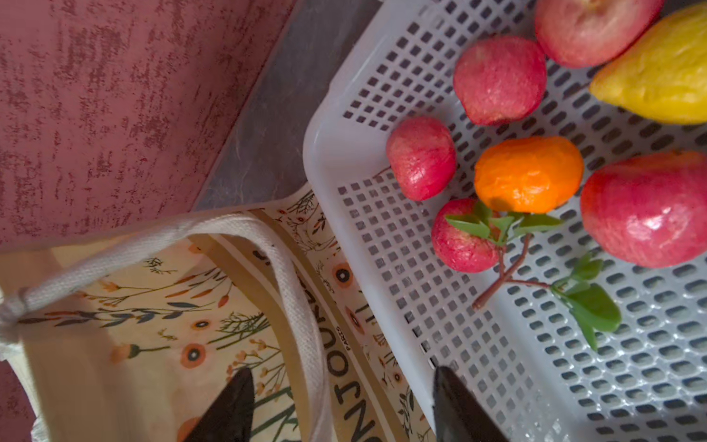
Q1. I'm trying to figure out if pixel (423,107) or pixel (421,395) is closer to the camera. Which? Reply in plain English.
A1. Pretty sure it's pixel (421,395).

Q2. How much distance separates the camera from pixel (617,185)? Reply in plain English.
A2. Maybe 18 cm.

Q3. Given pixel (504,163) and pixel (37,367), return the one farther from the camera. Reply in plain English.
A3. Pixel (504,163) lies farther out.

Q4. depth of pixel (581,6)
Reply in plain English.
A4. Pixel (581,6) sits about 17 cm away.

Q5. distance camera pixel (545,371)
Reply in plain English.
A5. The camera is 26 cm from pixel (545,371).

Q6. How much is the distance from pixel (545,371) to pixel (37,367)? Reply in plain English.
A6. About 32 cm apart.

